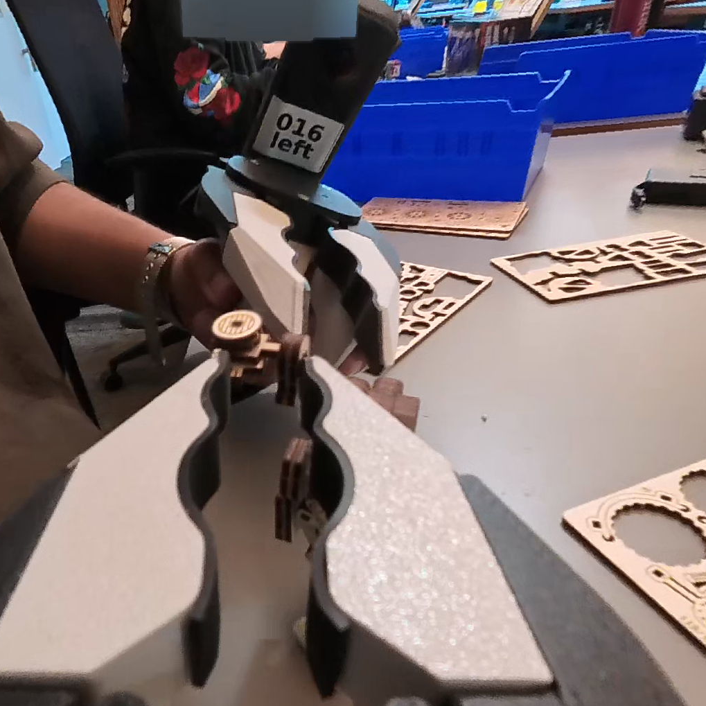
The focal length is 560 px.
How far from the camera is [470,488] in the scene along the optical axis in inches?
3.67

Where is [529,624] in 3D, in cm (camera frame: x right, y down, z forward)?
(2.1, 3.4, 7.0)

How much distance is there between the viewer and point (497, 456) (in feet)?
0.945

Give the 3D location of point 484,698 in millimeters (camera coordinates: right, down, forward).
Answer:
(14, 39, 61)

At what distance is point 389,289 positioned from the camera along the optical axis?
226mm

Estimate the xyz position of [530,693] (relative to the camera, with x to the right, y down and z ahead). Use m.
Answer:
(0.019, 0.039, 0.063)

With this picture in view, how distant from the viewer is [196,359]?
376 mm

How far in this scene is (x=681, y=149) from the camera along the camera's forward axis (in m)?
0.823

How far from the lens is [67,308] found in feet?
1.444

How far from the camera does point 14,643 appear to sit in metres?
0.058

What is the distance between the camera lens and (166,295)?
0.347 metres

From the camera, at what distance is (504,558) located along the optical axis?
0.080 m
